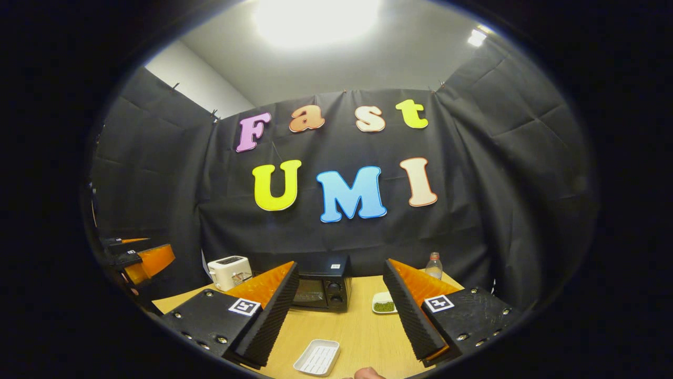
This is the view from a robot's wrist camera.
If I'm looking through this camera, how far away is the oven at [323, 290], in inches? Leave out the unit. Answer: 17.3
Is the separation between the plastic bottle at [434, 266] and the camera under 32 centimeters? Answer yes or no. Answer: no
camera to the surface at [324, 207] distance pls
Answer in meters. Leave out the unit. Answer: 0.862
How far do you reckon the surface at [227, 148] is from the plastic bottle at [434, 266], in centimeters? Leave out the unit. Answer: 141.3
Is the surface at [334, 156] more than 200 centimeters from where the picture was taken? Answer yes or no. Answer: no
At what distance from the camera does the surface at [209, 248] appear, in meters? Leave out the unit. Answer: 0.868
